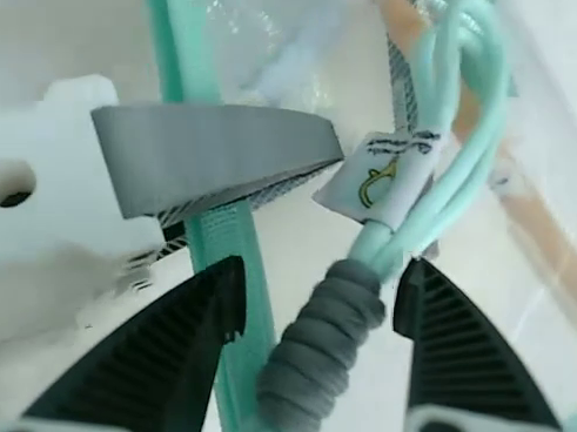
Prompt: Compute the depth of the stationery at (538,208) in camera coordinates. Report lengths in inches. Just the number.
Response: 11.0

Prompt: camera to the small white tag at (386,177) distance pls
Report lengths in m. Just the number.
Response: 0.149

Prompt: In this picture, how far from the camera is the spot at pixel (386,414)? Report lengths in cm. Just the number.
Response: 29.3

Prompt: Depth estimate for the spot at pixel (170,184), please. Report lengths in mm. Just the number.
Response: 108

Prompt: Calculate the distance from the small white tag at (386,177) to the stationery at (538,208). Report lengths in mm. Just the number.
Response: 165

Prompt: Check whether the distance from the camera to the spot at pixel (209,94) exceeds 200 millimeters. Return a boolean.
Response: false

